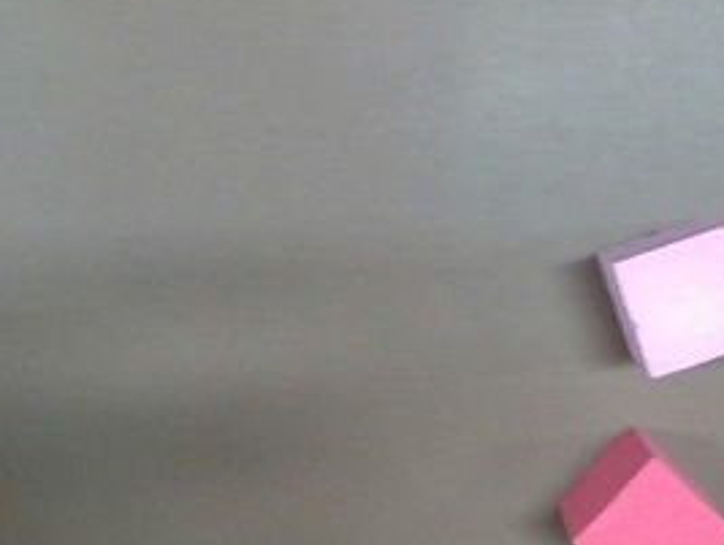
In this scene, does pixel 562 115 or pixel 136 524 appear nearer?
pixel 562 115

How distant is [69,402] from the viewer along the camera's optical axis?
59.4 centimetres

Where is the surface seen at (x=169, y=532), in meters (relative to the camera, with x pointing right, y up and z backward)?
(-0.101, -0.140, -0.599)

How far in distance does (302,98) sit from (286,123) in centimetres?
1.6

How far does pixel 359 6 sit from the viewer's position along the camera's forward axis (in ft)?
1.811

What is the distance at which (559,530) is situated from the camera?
1.896 feet

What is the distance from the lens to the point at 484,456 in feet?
1.891

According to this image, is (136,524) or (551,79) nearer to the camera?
(551,79)

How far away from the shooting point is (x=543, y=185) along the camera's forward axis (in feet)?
1.819

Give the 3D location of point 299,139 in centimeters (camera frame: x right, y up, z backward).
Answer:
(-3.2, 7.1, -56.4)

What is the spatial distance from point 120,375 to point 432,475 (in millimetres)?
175

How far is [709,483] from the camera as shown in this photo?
0.566 metres

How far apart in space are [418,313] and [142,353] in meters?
0.149

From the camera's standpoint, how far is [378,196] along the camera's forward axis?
564mm

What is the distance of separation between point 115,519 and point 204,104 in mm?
229

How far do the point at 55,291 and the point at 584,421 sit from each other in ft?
0.953

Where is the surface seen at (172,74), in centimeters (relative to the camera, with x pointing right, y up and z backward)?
(-9.8, 10.4, -56.6)

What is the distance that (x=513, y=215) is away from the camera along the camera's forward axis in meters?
0.558

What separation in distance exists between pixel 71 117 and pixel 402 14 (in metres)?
0.181

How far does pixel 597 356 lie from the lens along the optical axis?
0.563m
